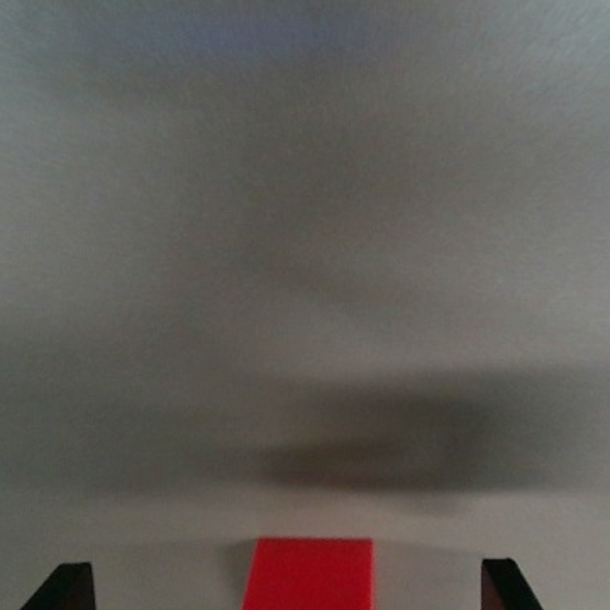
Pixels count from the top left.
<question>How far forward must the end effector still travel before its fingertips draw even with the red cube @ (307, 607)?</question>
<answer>about 0.6 inches</answer>
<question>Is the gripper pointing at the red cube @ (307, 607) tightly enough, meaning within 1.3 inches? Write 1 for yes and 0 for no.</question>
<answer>1</answer>
